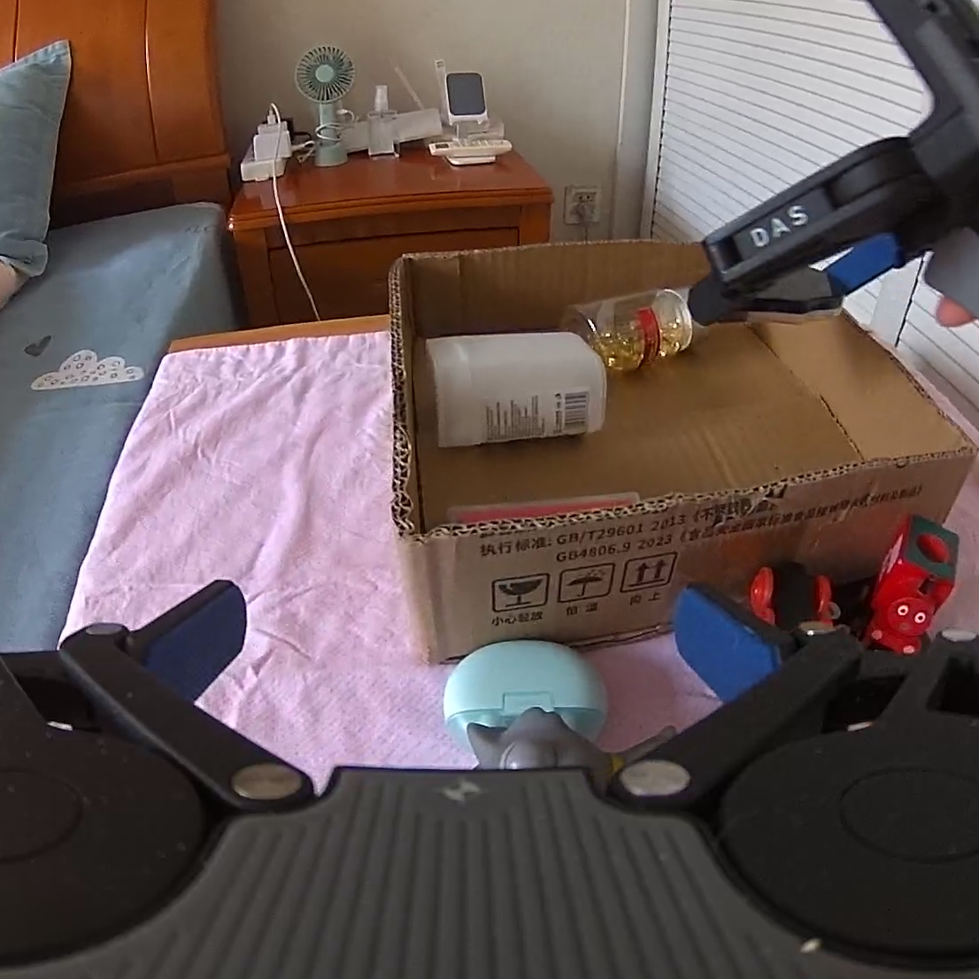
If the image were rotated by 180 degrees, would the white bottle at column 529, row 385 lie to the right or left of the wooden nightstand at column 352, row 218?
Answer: left
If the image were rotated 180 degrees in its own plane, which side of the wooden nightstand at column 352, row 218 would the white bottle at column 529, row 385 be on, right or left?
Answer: left
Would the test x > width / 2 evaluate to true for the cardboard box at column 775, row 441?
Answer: yes
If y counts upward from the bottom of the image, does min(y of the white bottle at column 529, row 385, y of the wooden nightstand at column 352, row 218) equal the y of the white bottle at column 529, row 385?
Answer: yes
